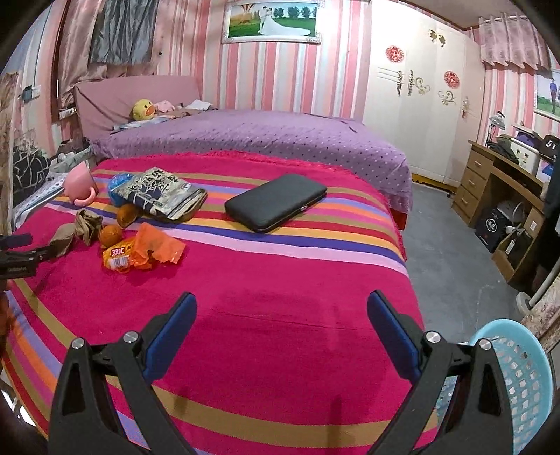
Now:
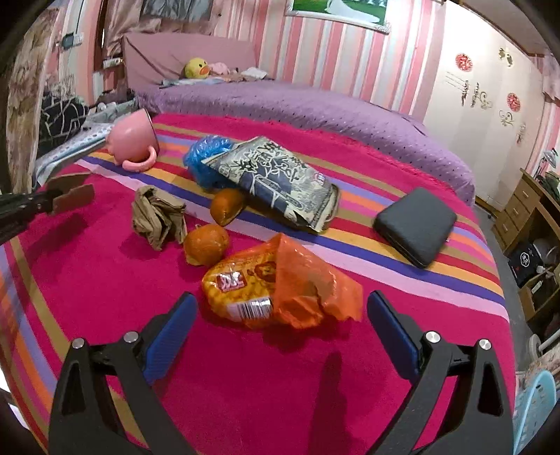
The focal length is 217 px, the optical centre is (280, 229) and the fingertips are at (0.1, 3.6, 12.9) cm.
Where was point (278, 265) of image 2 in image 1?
[137, 238]
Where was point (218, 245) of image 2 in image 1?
[112, 233]
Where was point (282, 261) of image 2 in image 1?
[138, 236]
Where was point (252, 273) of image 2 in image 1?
[130, 247]
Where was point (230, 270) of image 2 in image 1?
[118, 247]
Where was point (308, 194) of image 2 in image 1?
[171, 197]
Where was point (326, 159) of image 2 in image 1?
[207, 172]
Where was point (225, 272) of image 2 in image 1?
[115, 248]
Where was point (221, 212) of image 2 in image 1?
[120, 218]
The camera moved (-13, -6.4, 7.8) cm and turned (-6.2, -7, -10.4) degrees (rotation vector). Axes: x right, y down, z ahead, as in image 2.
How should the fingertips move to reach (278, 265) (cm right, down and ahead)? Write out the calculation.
Same point in image 1: (137, 238)
Lens distortion: too large to triangulate
Depth ≈ 14.0 cm
Right of the camera = (x - centre x) × depth / focal length = (278 - 280) × 14.0 / 217 = -0.1 cm
Down from the camera = (y - centre y) × depth / focal length = (265 - 229) × 14.0 / 217 = 2.3 cm
Offset = (right, down, depth) - fingertips = (-0.1, 2.3, 14.0) - (0.1, 3.6, 12.9) = (-0.2, -1.3, 1.1) cm
Would the fingertips close on that exact spot? maybe
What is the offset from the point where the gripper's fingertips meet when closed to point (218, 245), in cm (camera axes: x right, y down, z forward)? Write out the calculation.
Same point in image 1: (112, 233)
Lens distortion: too large to triangulate
Depth ≈ 14.9 cm
Right of the camera = (x - centre x) × depth / focal length = (218 - 280) × 14.9 / 217 = -4.3 cm
Down from the camera = (y - centre y) × depth / focal length = (245 - 229) × 14.9 / 217 = 1.1 cm
Offset = (right, down, depth) - fingertips = (-4.3, 1.1, 14.9) - (0.1, 3.6, 12.9) = (-4.4, -2.5, 2.0) cm
Would the fingertips close on that exact spot? no
